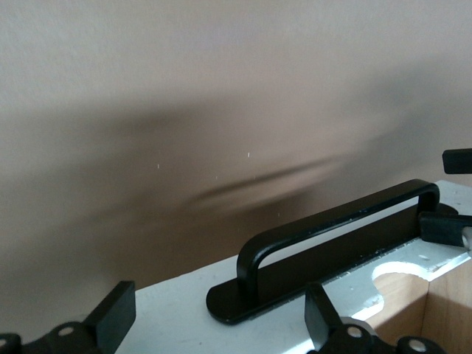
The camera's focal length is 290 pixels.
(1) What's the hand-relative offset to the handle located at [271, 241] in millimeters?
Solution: 29 right, then 26 up, then 4 forward
